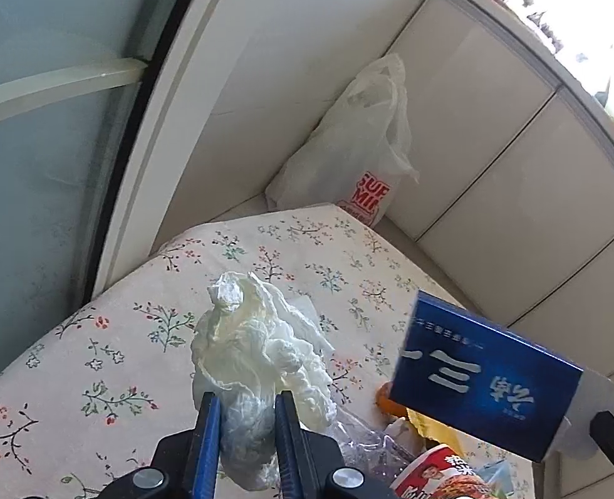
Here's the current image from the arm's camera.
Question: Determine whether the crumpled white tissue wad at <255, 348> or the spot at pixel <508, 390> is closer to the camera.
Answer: The crumpled white tissue wad at <255, 348>.

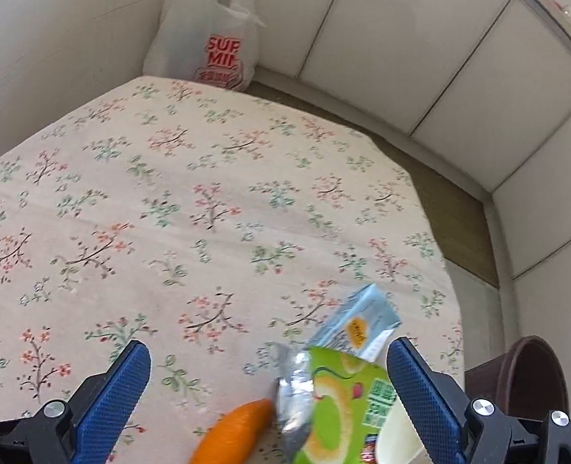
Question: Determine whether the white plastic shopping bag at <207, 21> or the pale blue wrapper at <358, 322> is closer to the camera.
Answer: The pale blue wrapper.

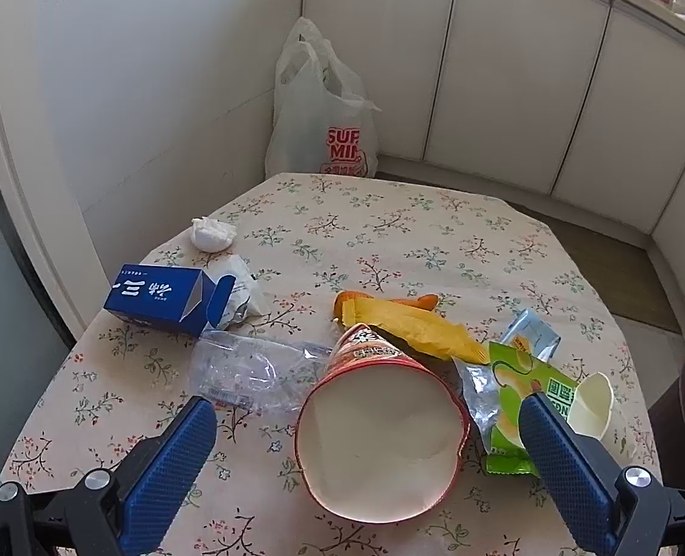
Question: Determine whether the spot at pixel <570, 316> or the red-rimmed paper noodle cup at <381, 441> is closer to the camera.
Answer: The red-rimmed paper noodle cup at <381, 441>.

